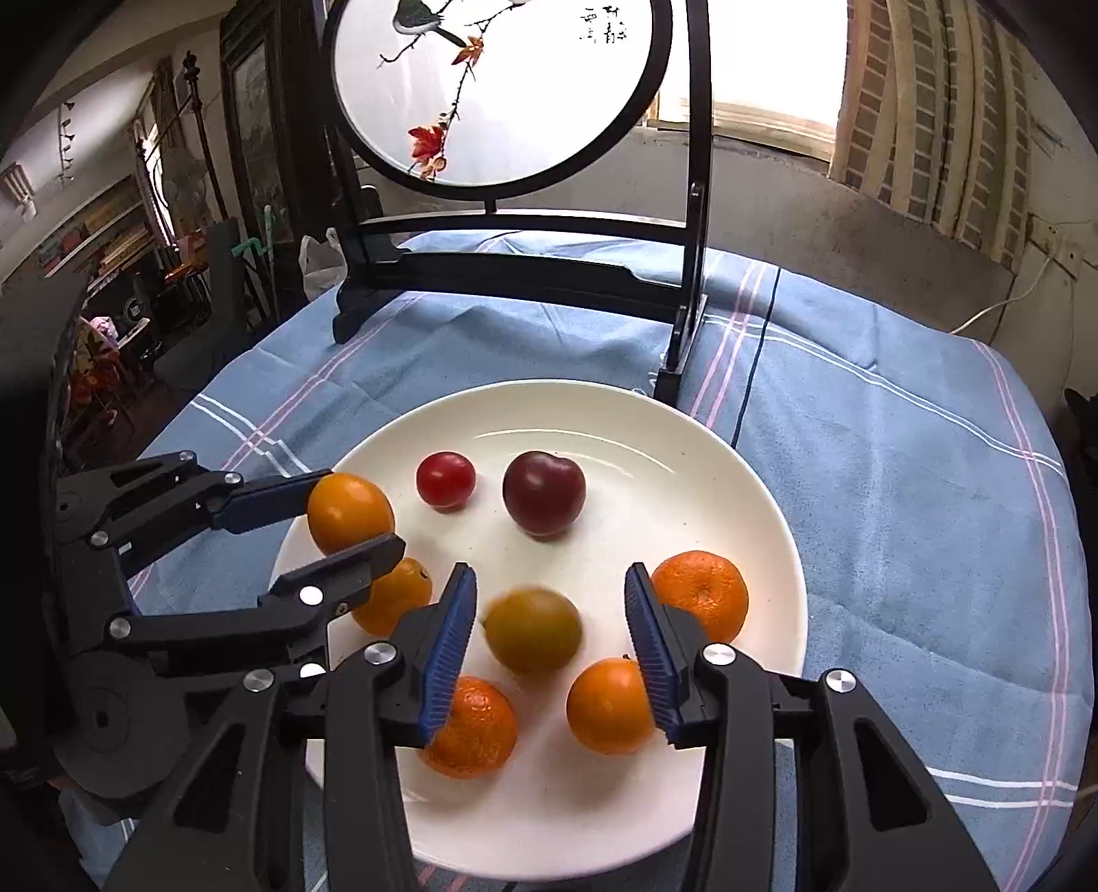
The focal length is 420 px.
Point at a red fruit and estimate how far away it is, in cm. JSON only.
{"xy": [543, 487], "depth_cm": 19.8}
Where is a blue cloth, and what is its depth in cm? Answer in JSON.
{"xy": [905, 453], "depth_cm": 23.7}
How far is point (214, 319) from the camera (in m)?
1.449
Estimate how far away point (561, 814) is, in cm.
12.6
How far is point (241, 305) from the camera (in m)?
1.423
